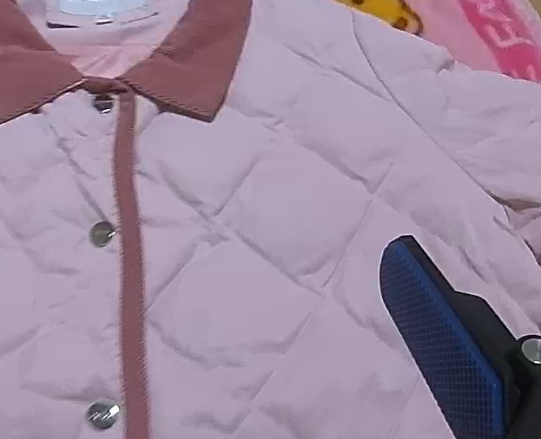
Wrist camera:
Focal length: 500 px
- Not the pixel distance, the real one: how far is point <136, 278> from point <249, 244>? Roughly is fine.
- Just about 65 mm.
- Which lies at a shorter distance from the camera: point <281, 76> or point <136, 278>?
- Point <136, 278>, by the look of it.
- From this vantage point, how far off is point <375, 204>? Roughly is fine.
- Around 304 mm.
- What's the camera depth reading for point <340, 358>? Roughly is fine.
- Estimated at 259 mm.
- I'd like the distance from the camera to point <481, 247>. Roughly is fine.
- Roughly 294 mm from the viewpoint.
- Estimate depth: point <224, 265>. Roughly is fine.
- Maybe 274 mm.
